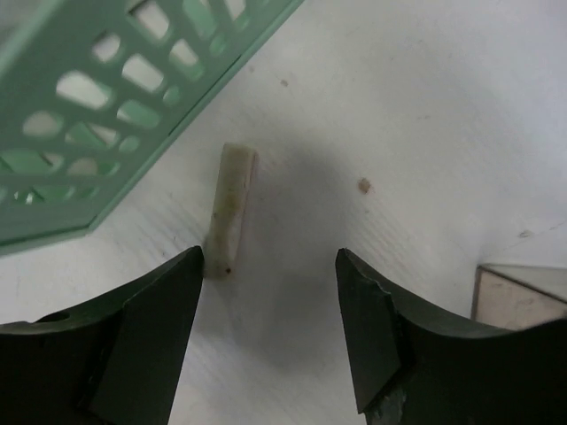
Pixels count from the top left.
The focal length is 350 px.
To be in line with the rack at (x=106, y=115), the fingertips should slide 4.3 cm left.
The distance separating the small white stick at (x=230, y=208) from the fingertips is 2.8 cm.
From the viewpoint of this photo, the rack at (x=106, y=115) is 9.6 cm away.
